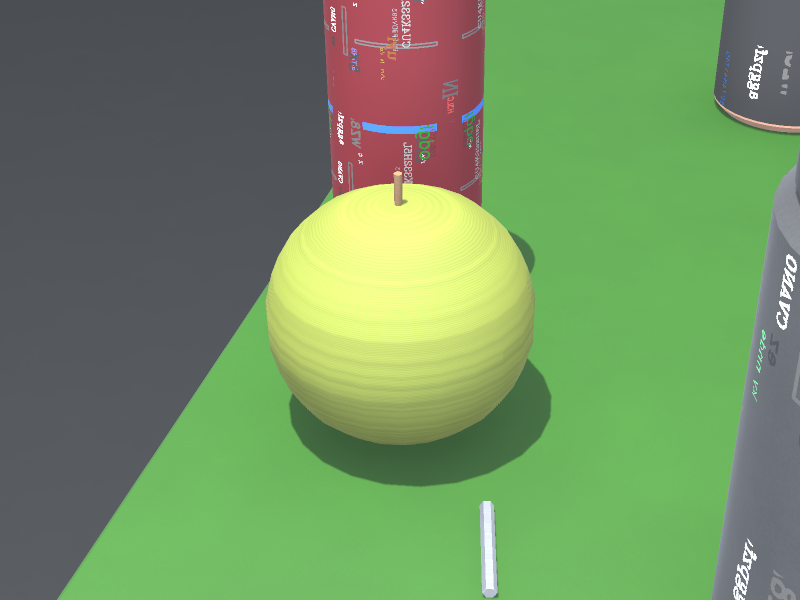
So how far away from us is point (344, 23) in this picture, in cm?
41.6 cm
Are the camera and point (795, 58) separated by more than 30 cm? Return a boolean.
True
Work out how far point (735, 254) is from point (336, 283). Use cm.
20.2 cm
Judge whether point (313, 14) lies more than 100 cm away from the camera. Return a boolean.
True
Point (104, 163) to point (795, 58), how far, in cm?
147.9 cm
